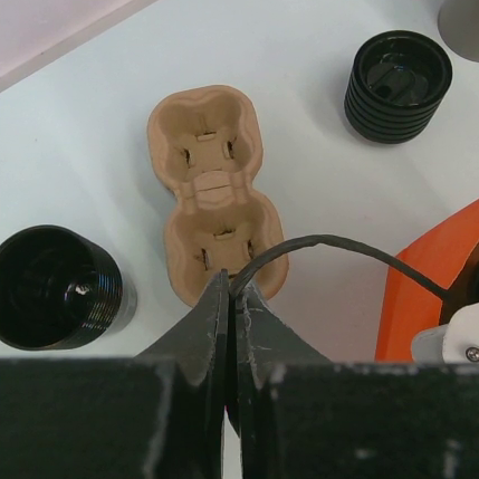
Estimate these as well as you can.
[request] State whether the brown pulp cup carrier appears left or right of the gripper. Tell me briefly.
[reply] Hmm, left.
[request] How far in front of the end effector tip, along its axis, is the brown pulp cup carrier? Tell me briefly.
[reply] 28.4 centimetres in the pointing direction.
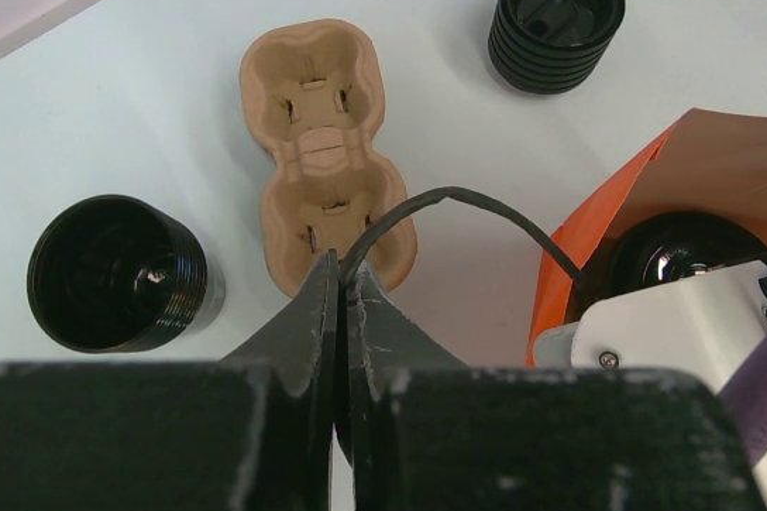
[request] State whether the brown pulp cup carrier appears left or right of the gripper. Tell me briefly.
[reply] Hmm, left.
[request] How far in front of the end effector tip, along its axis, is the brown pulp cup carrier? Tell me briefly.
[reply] 28.3 centimetres in the pointing direction.
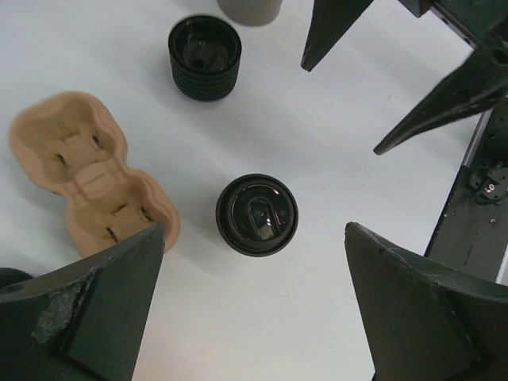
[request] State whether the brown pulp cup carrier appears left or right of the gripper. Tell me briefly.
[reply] Hmm, left.
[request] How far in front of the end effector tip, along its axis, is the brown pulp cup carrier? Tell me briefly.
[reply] 20.3 centimetres in the pointing direction.
